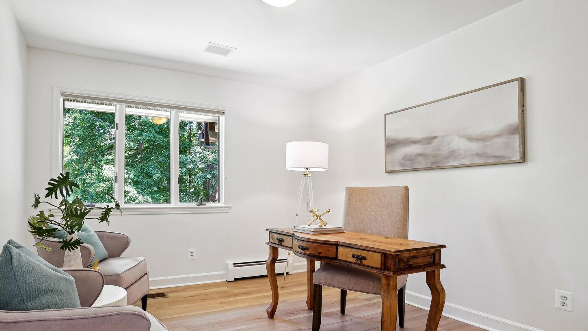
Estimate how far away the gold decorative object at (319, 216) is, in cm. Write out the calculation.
Endpoints: (308, 210), (330, 210)
Actual size ~ 18.0 cm
Size in the image = 330 - 308 = 22 px
Focal length ~ 310 px
Depth = focal length * actual size / size in the image = 310 * 18.0 / 22 = 253.6 cm
